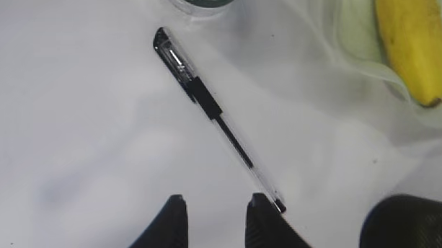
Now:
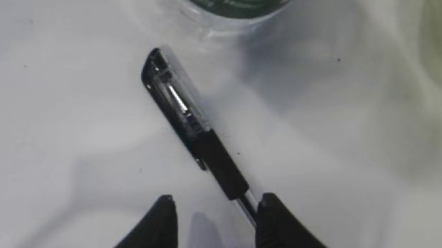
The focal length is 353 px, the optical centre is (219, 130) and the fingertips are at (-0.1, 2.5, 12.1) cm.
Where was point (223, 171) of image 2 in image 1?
[205, 101]
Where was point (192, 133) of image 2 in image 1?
[185, 78]
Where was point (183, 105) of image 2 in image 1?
[179, 61]
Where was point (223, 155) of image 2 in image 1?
[204, 91]
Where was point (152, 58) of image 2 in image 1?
[159, 33]
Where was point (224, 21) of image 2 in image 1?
[199, 10]
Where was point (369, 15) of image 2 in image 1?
[289, 7]
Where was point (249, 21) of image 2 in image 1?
[214, 9]
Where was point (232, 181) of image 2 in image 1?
[211, 107]
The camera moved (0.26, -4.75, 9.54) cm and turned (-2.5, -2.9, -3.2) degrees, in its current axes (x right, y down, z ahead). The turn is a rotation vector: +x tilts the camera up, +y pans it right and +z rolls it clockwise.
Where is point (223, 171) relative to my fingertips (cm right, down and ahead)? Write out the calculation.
In image 1: (205, 101)
Lens distortion: small
Corrected for the turn = (205, 101) rotated by (2.5, 2.9, 3.2) degrees = (225, 85)
Disparity in y = 85 - 171 = -86 px
Pixels from centre = 85 - 130 = -45 px
Depth = (focal length * move down - pixels from centre * move ahead) / disparity = (353 * (-4.75) - (-45) * 9.54) / (-86) = (-1676.75 - (-429.3)) / (-86) = -1247.45 / (-86) = 14.5 cm
Right of the camera = (x - centre x) * depth / focal length = (223 - 219) * 14.5 / 353 = 0.2 cm
Down from the camera = (y - centre y) * depth / focal length = (171 - 130) * 14.5 / 353 = 1.7 cm
Offset = (right, down, depth) - fingertips = (0.2, 1.7, 14.5) - (-0.1, 2.5, 12.1) = (0.3, -0.8, 2.4) cm
Between the fingers? no
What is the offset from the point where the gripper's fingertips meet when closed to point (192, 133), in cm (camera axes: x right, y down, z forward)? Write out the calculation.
In image 1: (185, 78)
Lens distortion: small
Corrected for the turn = (185, 78) rotated by (2.5, 2.9, 3.2) degrees = (206, 61)
Disparity in y = 61 - 133 = -72 px
Pixels from centre = 61 - 130 = -69 px
Depth = (focal length * move down - pixels from centre * move ahead) / disparity = (353 * (-4.75) - (-69) * 9.54) / (-72) = (-1676.75 - (-658.26)) / (-72) = -1018.49 / (-72) = 14.1 cm
Right of the camera = (x - centre x) * depth / focal length = (192 - 219) * 14.1 / 353 = -1.1 cm
Down from the camera = (y - centre y) * depth / focal length = (133 - 130) * 14.1 / 353 = 0.1 cm
Offset = (right, down, depth) - fingertips = (-1.1, 0.1, 14.1) - (-0.1, 2.5, 12.1) = (-1.0, -2.4, 2.0) cm
Between the fingers? no
